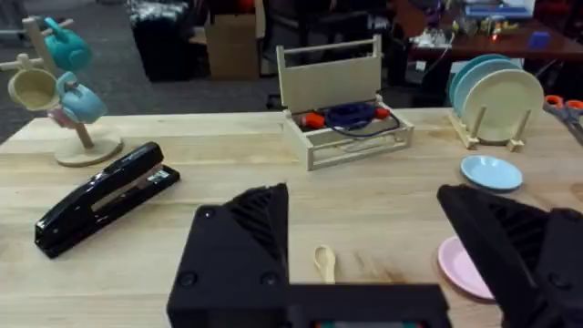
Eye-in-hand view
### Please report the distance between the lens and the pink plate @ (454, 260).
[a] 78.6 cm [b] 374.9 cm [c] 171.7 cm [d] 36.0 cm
d

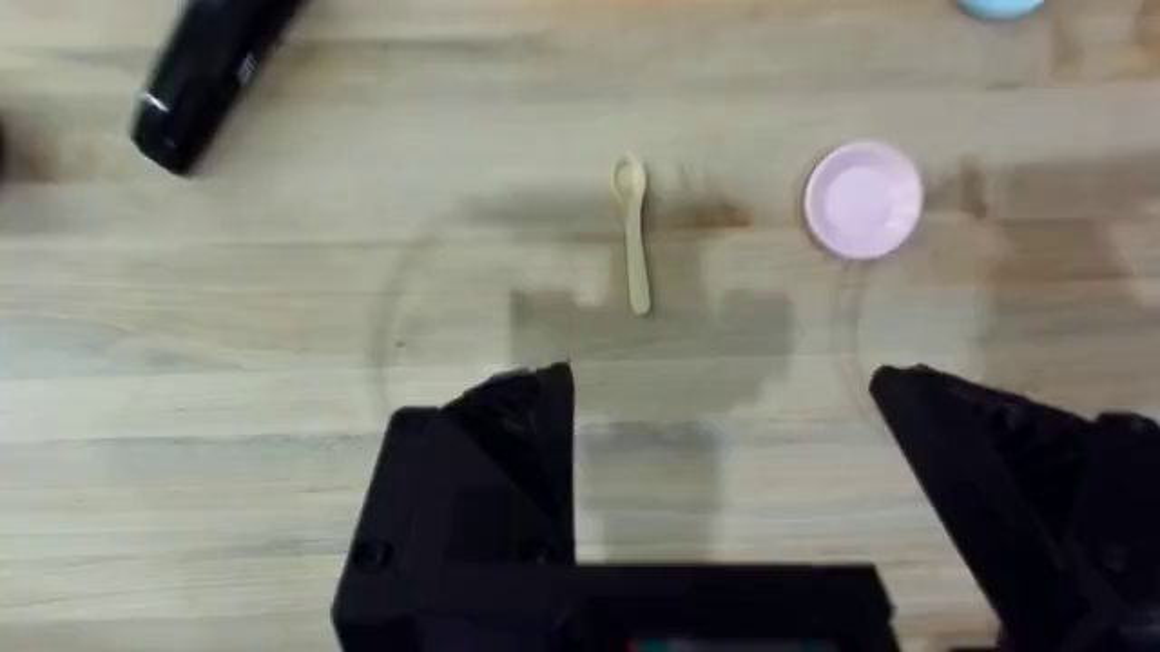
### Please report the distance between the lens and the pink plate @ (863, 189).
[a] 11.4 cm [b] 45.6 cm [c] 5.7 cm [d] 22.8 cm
b

